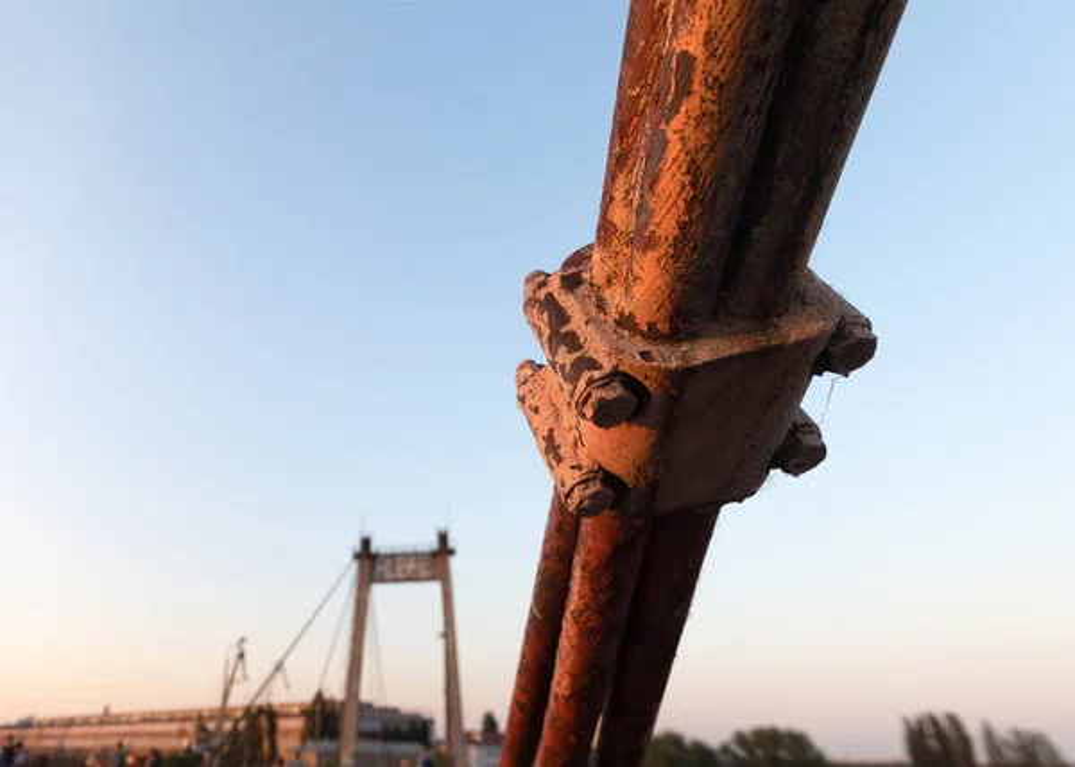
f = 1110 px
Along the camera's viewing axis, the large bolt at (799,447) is 73 centimeters out.
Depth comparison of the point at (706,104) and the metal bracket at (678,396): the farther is the metal bracket at (678,396).
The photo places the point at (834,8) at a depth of 52 centimeters.
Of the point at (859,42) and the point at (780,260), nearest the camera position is the point at (859,42).
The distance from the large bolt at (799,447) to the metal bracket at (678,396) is 14 centimeters.
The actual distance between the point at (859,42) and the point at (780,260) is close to 13 centimeters.
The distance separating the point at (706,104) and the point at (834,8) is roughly 7 centimeters.
